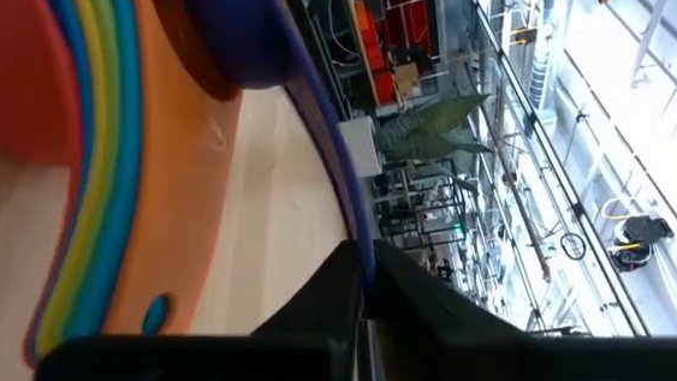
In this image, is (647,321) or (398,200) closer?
(647,321)

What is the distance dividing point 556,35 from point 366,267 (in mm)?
4455

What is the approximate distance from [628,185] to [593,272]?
2.847 ft

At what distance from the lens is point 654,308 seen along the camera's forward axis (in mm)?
3277

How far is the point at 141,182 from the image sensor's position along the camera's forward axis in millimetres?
88

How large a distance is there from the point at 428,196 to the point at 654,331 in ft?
7.549

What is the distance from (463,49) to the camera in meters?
4.521

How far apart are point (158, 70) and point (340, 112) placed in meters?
0.610

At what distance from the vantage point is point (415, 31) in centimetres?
411.4

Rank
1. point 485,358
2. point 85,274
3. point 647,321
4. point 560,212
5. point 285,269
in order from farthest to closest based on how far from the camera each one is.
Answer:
point 560,212
point 647,321
point 285,269
point 85,274
point 485,358

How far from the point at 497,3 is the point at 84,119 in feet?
15.951

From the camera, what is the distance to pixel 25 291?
0.119m

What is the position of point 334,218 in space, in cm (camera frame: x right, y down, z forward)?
(-0.6, 4.0, 55.8)

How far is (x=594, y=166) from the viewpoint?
3.685m

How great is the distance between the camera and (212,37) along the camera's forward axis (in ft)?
0.355

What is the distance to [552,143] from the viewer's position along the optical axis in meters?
4.062

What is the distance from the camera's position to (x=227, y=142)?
12.7 centimetres

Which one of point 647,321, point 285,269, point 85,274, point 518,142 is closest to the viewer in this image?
point 85,274

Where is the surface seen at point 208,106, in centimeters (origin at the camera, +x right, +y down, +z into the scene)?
(-3.8, -2.5, 11.3)

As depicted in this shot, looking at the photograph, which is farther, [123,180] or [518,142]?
[518,142]

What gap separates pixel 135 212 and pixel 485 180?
15.538ft

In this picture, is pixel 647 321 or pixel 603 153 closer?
pixel 647 321

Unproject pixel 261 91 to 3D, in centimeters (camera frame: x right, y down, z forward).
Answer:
(-7.4, -9.4, 36.8)
